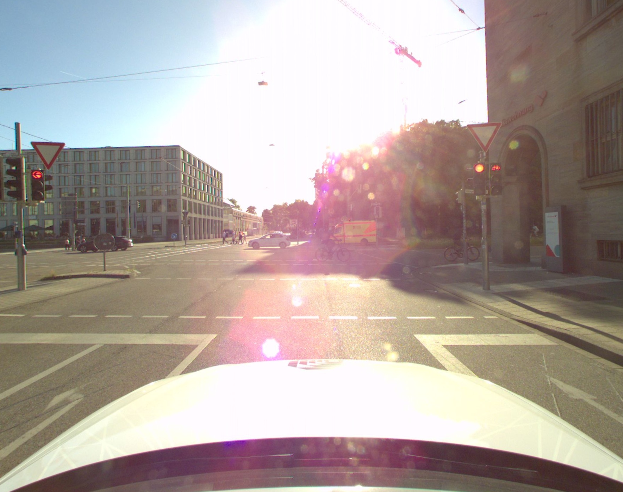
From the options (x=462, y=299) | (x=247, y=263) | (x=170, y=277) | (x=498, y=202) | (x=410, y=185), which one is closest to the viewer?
(x=462, y=299)

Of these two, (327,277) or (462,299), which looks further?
(327,277)

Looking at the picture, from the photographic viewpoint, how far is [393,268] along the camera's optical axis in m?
14.4

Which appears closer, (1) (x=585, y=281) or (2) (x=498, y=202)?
(1) (x=585, y=281)

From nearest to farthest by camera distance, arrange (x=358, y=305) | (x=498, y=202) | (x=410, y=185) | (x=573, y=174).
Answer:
(x=358, y=305), (x=573, y=174), (x=498, y=202), (x=410, y=185)

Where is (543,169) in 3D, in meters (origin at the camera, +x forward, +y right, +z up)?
(10.91, 7.48, 2.43)

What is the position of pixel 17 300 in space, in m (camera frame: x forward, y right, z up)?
(7.91, -6.77, -1.22)

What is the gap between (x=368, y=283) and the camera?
10.5 m

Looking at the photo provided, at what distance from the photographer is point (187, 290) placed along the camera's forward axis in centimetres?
923

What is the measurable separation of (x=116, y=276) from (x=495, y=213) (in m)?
14.6

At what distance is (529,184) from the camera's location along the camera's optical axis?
535 inches

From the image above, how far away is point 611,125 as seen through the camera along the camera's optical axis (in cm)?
869

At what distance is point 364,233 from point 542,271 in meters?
26.9

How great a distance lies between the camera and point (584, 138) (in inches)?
362

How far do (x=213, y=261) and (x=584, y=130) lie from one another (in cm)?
1577

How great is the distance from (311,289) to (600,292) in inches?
253

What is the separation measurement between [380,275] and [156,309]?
7653 mm

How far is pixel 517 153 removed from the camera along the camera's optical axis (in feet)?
43.1

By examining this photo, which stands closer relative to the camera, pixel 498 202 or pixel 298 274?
pixel 298 274

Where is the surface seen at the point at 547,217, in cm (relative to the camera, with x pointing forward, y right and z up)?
(1041, 718, 86)

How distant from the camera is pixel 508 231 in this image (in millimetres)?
13518

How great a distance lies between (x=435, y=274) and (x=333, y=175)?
144 feet

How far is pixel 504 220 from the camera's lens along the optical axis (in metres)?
13.5
